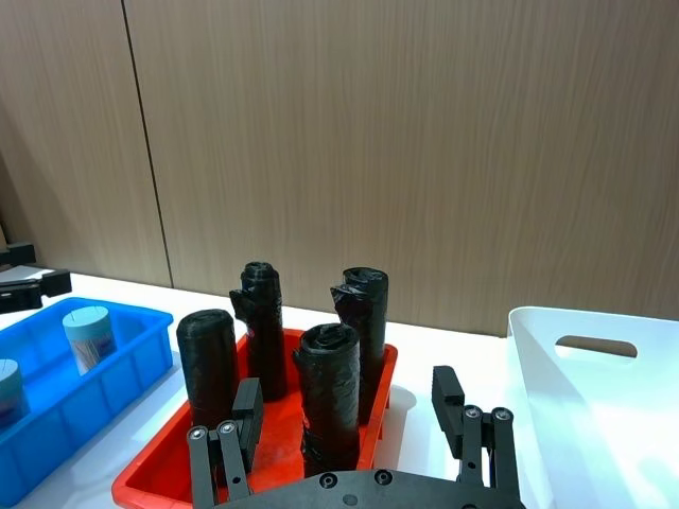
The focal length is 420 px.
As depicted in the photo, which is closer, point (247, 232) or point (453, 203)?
point (453, 203)

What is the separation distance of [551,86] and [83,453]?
2.105ft

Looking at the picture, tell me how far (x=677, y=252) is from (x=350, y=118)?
437 millimetres

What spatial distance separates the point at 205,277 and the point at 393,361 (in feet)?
1.391

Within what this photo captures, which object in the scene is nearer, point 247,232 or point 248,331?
point 248,331

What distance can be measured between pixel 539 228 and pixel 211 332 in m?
0.429

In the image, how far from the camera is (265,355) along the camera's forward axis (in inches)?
18.05

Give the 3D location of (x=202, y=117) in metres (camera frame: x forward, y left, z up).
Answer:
(0.629, 0.204, 0.209)

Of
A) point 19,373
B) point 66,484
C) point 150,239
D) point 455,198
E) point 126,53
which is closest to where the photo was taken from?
point 66,484

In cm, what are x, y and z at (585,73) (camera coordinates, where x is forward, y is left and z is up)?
(46.2, -27.7, 20.3)

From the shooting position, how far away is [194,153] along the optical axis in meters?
0.654

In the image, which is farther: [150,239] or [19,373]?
[150,239]

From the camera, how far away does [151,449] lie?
0.334m

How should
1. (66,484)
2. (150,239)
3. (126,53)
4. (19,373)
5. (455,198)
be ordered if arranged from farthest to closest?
(150,239)
(126,53)
(455,198)
(19,373)
(66,484)

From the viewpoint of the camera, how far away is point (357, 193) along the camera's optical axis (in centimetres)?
59.7

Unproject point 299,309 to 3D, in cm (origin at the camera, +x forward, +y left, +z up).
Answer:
(70.0, 6.3, -9.0)

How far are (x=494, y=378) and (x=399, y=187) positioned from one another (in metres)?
0.279

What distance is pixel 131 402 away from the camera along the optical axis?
1.582 ft

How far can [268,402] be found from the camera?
1.566 feet

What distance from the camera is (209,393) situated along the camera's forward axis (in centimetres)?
34.1

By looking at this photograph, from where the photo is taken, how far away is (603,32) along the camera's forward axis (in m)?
0.444

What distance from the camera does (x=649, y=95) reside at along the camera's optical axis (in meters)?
0.452

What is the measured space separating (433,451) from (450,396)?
0.316m
